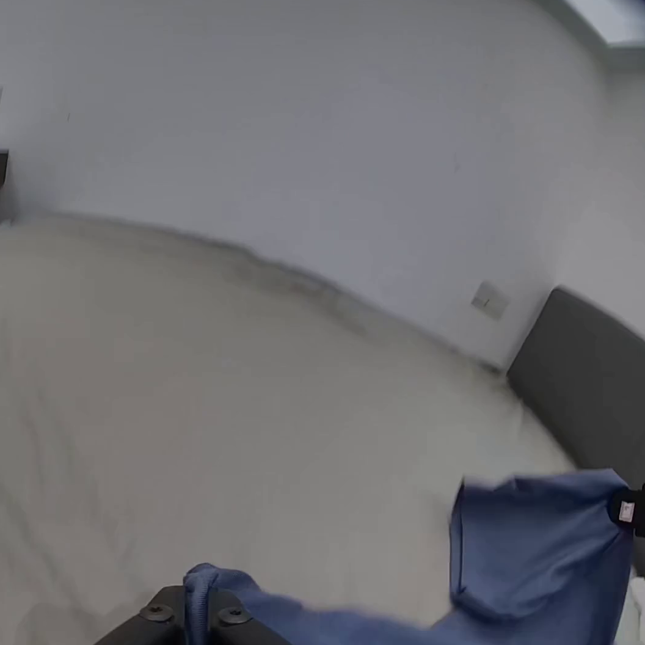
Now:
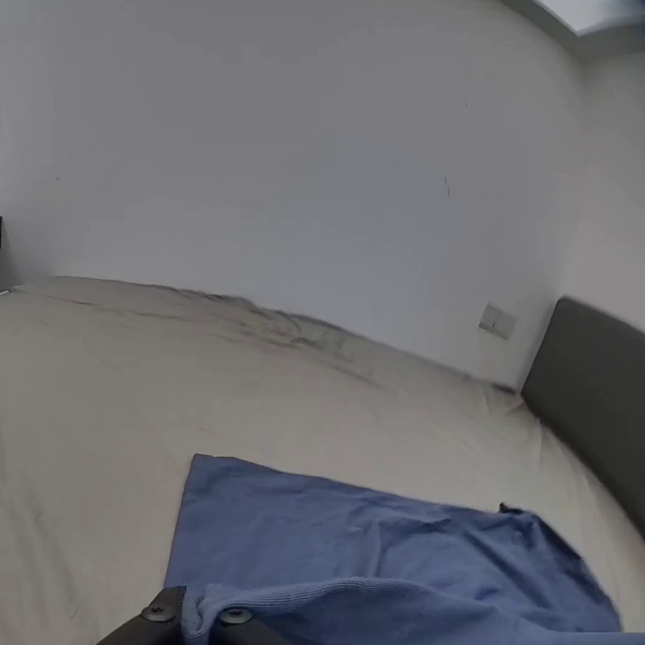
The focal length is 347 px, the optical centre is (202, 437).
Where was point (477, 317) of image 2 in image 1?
[471, 293]
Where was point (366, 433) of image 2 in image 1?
[354, 370]
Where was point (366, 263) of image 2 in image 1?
[367, 227]
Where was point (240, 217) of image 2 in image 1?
[247, 170]
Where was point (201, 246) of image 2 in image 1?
[206, 193]
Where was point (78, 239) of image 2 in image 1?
[84, 177]
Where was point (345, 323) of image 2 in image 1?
[340, 282]
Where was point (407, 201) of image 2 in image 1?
[414, 174]
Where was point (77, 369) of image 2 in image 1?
[81, 285]
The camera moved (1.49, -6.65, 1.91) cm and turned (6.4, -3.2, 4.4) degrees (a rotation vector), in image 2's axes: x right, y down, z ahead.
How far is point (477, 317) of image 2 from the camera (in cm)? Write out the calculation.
Same point in image 1: (471, 293)
Lens distortion: too large to triangulate
Depth: about 100.1 cm
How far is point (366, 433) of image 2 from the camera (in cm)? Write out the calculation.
Same point in image 1: (354, 370)
Lens distortion: too large to triangulate
Depth: about 52.5 cm
